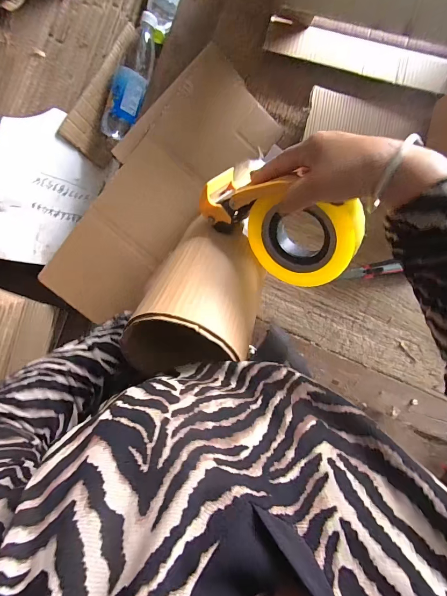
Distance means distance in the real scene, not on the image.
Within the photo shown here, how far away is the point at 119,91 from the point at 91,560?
28.16 inches

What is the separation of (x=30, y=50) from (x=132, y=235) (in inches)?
13.79

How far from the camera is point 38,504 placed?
16.2 centimetres

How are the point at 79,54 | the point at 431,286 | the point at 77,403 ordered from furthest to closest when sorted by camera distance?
the point at 79,54, the point at 77,403, the point at 431,286

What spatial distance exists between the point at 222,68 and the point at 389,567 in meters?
0.730

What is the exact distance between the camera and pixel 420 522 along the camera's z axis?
157 mm

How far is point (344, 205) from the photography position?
28.8cm

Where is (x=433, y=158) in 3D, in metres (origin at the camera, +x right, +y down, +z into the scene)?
(0.164, -0.108, 0.232)

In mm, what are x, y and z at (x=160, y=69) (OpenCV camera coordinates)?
(-128, -467, 610)

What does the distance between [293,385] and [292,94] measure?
0.617 meters

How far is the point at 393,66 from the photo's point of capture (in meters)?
0.578

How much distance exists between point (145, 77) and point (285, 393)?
0.687 metres

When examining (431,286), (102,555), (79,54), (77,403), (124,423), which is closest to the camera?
(102,555)

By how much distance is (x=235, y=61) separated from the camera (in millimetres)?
593

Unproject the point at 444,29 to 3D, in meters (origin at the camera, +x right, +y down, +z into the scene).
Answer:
(0.332, -0.404, 0.449)

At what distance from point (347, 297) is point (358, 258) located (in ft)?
0.287

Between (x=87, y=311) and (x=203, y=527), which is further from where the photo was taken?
(x=87, y=311)

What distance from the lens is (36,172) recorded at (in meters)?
0.600

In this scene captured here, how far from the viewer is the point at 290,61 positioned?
0.586 m

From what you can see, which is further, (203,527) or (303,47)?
(303,47)

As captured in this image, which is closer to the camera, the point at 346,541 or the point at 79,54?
the point at 346,541

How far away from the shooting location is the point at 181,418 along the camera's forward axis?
19.6 cm

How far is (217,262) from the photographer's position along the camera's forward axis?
0.326m
